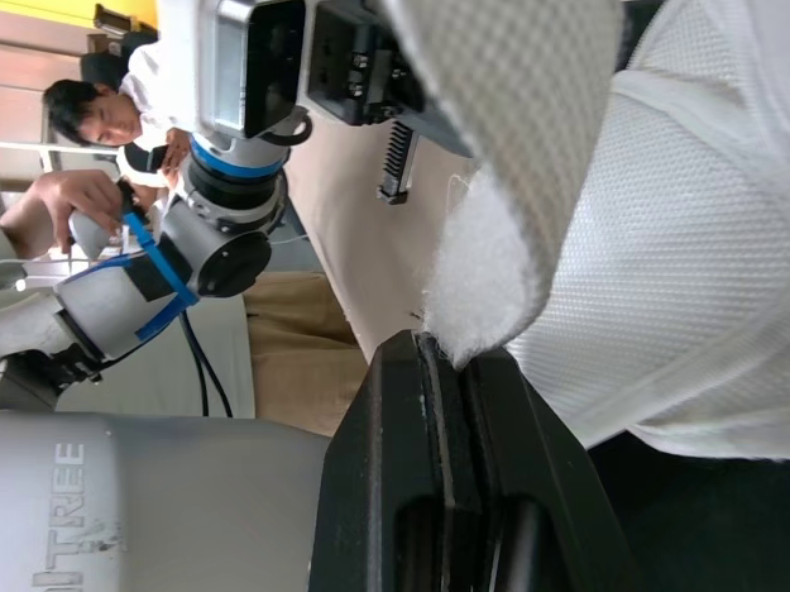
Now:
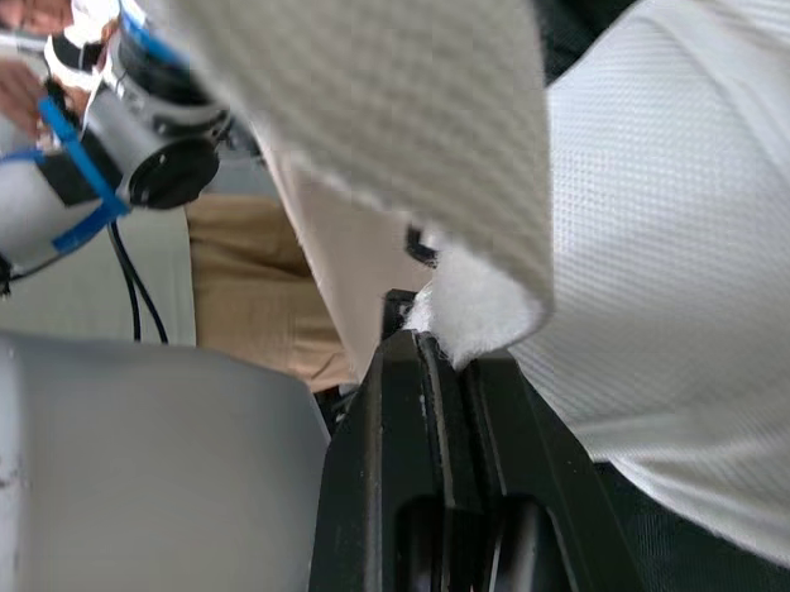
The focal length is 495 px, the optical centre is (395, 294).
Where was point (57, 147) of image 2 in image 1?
[139, 252]
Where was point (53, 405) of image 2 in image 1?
[143, 477]
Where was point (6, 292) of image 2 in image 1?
[99, 379]
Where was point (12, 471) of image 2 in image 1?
[112, 536]
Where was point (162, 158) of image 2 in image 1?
[225, 253]
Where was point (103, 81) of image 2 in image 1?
[176, 195]
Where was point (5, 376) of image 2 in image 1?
[104, 453]
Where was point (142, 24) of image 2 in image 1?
[207, 150]
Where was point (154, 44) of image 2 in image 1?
[217, 163]
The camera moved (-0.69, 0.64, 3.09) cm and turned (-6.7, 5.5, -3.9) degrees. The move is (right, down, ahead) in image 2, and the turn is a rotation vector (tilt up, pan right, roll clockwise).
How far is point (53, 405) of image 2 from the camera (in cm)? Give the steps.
In image 1: (143, 477)
Lens distortion: small
With the camera's turn undone = (143, 477) rotated by (6.7, -5.5, 3.9) degrees = (80, 403)
Parallax in x = 80 − 53 = 27 px
Pixels from centre = 80 − 395 = -315 px
Depth = (focal length × move right − pixels from centre × move ahead) / parallax = (495 × (-0.69) − (-315) × 3.09) / 27 = (-341.55 − (-973.35)) / 27 = 631.8 / 27 = 23.4 cm
